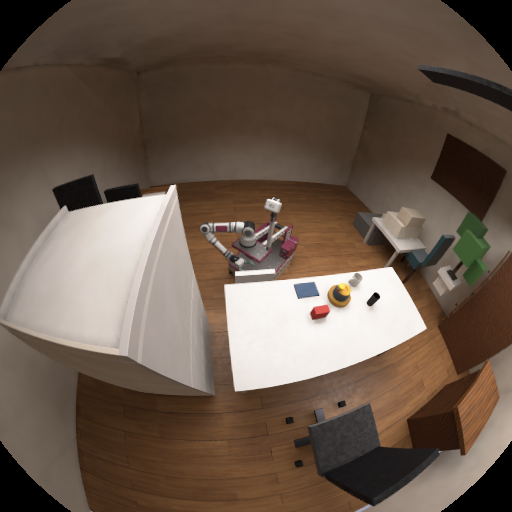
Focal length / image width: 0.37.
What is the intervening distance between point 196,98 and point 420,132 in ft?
14.75

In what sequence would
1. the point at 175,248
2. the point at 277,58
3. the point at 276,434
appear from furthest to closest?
the point at 277,58 > the point at 276,434 > the point at 175,248

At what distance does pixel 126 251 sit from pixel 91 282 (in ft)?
0.53

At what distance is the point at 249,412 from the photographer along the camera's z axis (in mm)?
1303

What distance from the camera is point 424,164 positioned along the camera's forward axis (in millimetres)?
2241

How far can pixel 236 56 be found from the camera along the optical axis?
6.713ft

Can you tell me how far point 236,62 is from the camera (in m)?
2.37

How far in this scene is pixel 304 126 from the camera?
3616 mm

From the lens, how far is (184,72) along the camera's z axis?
7.682ft

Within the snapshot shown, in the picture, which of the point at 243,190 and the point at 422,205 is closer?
the point at 422,205

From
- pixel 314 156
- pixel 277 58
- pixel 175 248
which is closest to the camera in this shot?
pixel 175 248

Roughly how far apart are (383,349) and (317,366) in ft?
1.82

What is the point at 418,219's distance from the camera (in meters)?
2.15

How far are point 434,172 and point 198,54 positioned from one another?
4.51 metres

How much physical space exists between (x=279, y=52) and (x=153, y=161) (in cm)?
351.5

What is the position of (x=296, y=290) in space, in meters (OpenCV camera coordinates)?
(0.302, 0.258, 1.384)

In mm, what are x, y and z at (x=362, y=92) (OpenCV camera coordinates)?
(2607, -4002, 2898)

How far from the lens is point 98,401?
1.05 meters

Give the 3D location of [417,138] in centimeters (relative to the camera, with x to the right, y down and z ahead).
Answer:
(309.3, -225.0, 219.6)

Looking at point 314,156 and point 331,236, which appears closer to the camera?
point 331,236

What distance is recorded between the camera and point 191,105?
9.621 feet

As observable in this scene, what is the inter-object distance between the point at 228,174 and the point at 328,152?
2626 millimetres

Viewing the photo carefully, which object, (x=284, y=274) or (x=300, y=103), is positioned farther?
(x=300, y=103)
